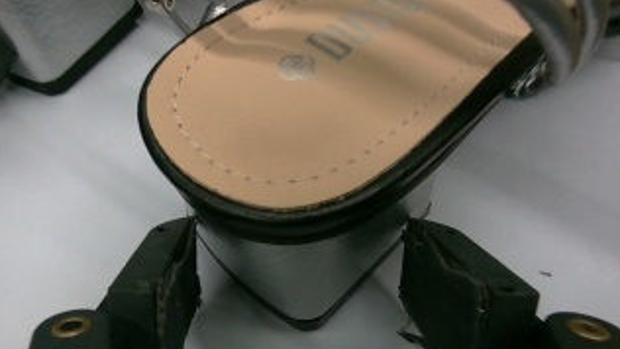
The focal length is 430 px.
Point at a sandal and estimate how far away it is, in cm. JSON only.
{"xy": [310, 104], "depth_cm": 8.2}
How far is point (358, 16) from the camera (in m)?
0.093
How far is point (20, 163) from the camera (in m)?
0.135
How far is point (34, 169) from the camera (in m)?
0.133
